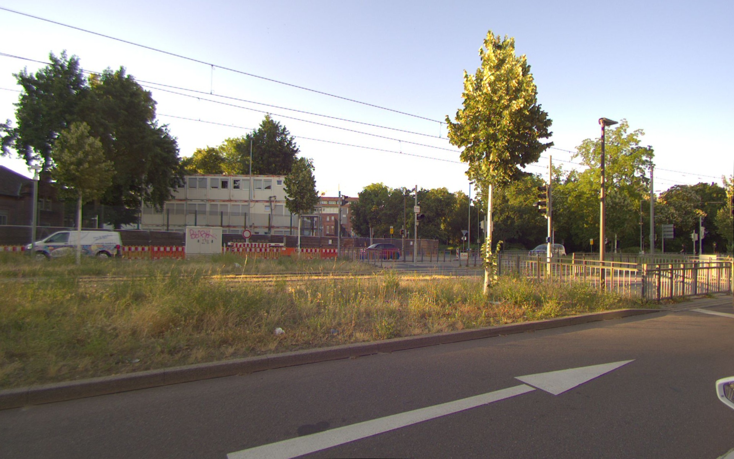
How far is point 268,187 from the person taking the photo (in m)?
42.8

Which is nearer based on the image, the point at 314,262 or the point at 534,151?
the point at 534,151

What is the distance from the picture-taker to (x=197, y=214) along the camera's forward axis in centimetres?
4250

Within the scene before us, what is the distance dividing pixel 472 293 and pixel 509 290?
896 mm

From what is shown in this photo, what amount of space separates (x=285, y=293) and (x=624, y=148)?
235ft

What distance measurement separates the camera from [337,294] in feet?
27.4

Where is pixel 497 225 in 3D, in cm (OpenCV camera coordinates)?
(2432, -120, 7149)

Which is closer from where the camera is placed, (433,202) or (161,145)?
(161,145)

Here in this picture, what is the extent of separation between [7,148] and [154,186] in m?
13.2

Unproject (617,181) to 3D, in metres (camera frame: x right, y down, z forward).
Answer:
(40.76, -7.99, 61.83)

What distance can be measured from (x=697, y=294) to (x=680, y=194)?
79707mm

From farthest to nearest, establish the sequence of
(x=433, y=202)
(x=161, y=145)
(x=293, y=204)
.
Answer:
1. (x=433, y=202)
2. (x=161, y=145)
3. (x=293, y=204)

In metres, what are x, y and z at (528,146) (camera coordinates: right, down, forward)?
(3.78, -1.97, 9.00)

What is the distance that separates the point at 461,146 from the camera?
9.22 meters

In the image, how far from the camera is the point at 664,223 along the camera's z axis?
7252cm

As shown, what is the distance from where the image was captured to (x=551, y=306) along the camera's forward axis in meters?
7.11

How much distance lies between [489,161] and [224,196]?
128ft

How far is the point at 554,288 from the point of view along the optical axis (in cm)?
842

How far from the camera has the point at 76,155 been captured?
15880 millimetres

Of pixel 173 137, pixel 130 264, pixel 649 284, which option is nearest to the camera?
pixel 649 284

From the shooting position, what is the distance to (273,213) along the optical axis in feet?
140

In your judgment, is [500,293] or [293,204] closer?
[500,293]

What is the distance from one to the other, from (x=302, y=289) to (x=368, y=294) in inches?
55.1
